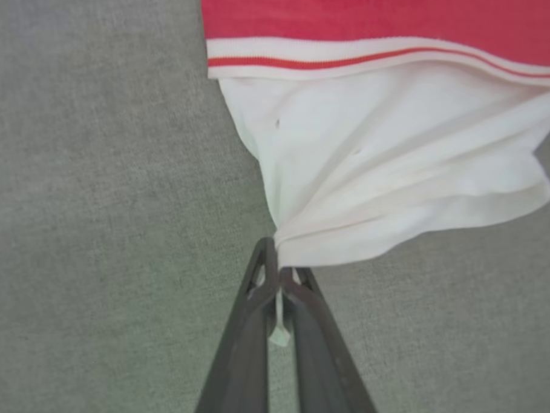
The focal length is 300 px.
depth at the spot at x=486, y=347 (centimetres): 14.8
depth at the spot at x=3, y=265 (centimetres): 14.0
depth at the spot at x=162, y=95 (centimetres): 14.1
